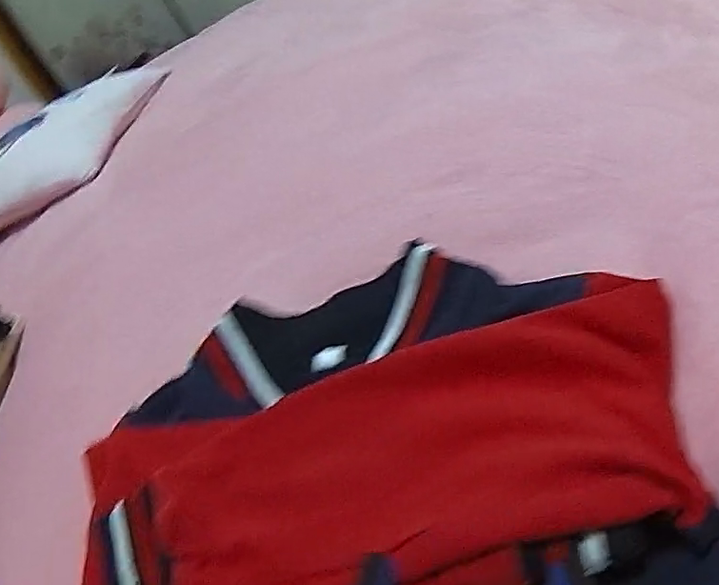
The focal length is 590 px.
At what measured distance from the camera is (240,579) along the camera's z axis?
0.23m

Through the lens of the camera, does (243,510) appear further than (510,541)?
Yes

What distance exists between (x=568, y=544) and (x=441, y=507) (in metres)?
0.05

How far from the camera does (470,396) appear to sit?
0.777 ft

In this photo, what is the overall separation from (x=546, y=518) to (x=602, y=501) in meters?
0.02

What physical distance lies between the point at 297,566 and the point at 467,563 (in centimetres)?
7.7

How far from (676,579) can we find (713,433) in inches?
2.52

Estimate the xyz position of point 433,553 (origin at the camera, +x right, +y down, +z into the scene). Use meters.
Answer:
(0.025, 0.093, 0.192)

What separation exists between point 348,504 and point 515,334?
101 mm

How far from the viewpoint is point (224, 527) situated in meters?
0.25

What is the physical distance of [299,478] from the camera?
250mm

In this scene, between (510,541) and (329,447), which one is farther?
(329,447)

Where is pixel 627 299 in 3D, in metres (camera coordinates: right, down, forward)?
(0.115, 0.000, 0.235)

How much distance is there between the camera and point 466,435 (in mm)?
227

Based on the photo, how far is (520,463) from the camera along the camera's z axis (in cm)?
20.2

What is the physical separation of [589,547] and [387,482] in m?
0.09

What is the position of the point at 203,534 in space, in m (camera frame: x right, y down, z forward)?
(-0.078, 0.110, 0.254)

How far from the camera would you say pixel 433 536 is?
0.642ft

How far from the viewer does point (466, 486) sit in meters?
0.21

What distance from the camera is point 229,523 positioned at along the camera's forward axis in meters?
0.25
